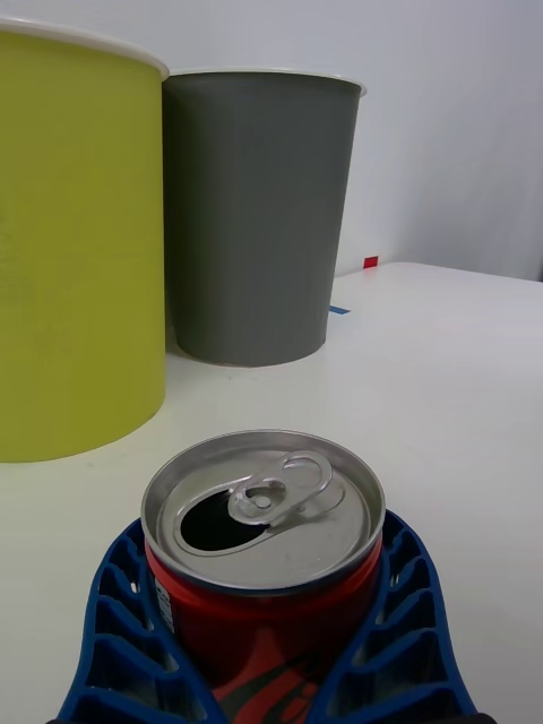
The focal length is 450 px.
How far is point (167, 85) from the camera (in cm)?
31.5
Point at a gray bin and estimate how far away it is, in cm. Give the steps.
Position in the image: (255, 192)
Opposite edges: (263, 71), (263, 364)
Span in pixels = 364 - 71 = 293 px
Real span ~ 23.0 cm
Depth = focal length * real span / span in pixels = 450 * 23.0 / 293 = 35.3 cm
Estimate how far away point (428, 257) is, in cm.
91.0
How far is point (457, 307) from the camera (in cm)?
57.2
